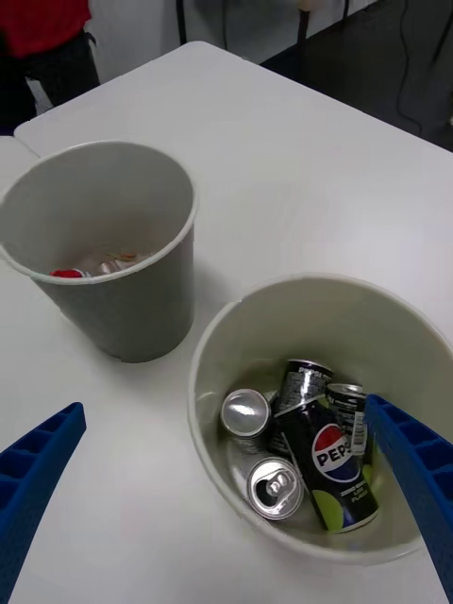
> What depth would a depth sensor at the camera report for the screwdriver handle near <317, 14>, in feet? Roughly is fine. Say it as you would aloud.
can't see any screwdriver handle
